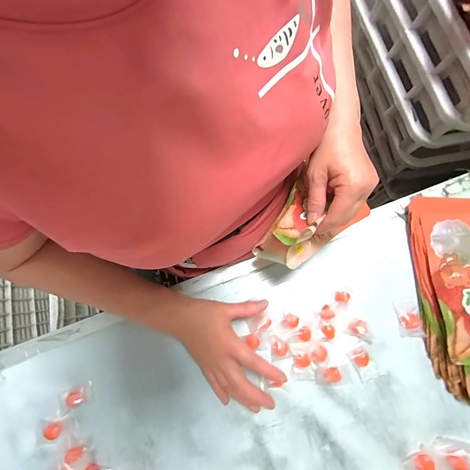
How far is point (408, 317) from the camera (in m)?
0.37
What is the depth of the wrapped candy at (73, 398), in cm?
36.3
